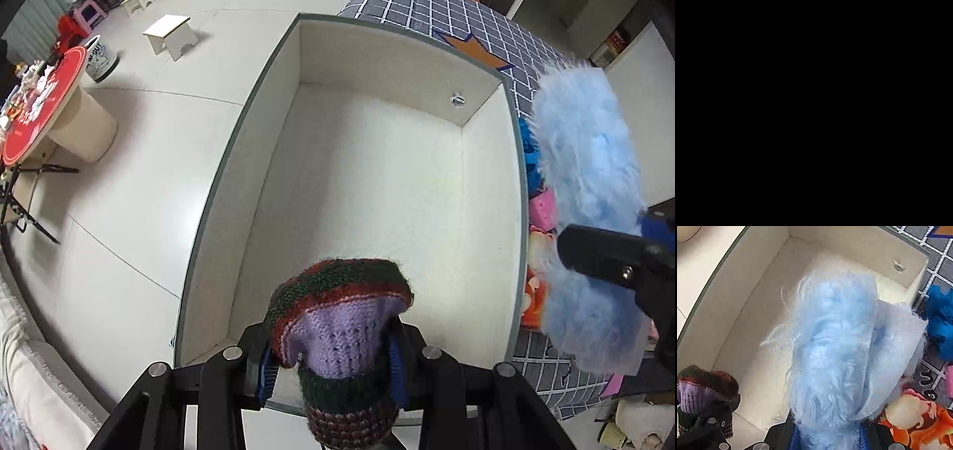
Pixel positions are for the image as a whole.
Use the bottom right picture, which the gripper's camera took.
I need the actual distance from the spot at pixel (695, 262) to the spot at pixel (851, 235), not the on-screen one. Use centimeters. 112.3
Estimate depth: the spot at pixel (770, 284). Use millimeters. 283
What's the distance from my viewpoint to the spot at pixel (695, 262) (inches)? 40.7
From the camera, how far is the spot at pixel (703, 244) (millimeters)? 1047
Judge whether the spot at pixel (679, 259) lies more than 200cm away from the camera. no
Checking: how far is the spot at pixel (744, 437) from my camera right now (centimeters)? 24.5
